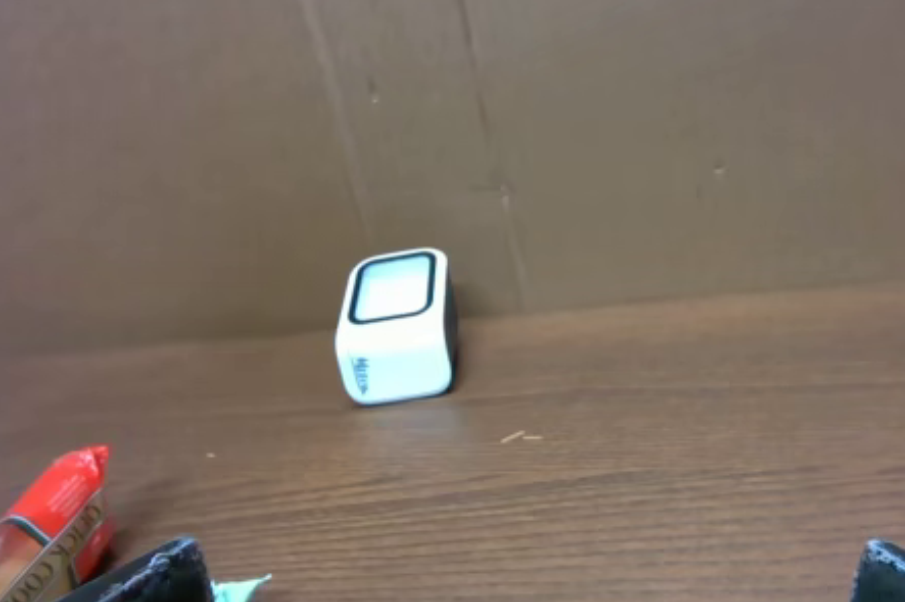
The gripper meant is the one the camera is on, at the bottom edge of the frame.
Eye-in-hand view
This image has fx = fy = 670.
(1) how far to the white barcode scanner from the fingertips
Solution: 0.437 m
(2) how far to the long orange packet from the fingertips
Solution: 0.384 m
